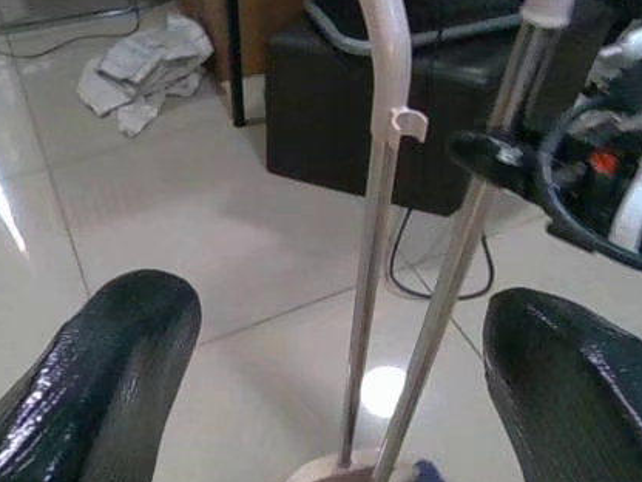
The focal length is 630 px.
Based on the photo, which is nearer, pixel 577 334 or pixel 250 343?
pixel 577 334

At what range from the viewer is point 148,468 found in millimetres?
81

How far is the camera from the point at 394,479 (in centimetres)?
78.0

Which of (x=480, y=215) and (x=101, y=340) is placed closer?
(x=101, y=340)

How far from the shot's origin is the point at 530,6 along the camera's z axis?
0.323 m

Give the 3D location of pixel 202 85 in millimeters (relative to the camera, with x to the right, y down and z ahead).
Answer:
(-269, -352, 1431)

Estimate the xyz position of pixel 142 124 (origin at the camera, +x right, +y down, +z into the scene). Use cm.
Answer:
(-38.2, -24.9, 133.8)

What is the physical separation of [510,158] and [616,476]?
28.6 centimetres

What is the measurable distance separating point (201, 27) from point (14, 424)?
1493 mm

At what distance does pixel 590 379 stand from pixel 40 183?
4.212 feet

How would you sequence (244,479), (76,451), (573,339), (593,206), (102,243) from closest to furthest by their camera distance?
(76,451) < (573,339) < (593,206) < (244,479) < (102,243)

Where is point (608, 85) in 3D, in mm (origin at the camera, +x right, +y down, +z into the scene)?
(133, -72, 302)

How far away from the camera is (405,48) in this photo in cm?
39.8

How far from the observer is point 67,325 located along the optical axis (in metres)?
0.076

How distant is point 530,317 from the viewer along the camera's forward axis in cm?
9.2

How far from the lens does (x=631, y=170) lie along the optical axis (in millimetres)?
309

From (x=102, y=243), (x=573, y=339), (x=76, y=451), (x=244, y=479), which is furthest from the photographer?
(x=102, y=243)

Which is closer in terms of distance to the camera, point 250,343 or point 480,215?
point 480,215

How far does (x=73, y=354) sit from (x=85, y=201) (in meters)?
1.202

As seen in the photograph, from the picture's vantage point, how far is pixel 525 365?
9.1 centimetres

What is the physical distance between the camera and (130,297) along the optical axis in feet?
0.277

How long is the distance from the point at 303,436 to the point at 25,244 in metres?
0.608

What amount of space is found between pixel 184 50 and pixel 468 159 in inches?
44.27
